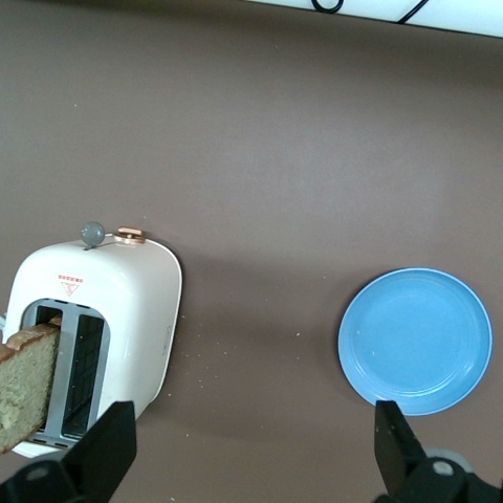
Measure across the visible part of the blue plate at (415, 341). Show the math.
Actual span ≈ 20.1 cm
Edges: (342, 317), (489, 364)
Apparent span = √((489 - 342)² + (364 - 317)²) = 154 px
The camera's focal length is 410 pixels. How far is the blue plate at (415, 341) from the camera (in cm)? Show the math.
Distance from the camera = focal length × actual span / apparent span = 410 × 20.1 / 154 = 53.5 cm
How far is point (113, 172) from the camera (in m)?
0.532
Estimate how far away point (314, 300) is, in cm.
54.5
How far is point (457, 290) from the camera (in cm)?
52.5
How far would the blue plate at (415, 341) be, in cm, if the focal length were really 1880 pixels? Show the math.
Distance from the camera = focal length × actual span / apparent span = 1880 × 20.1 / 154 = 245.4 cm
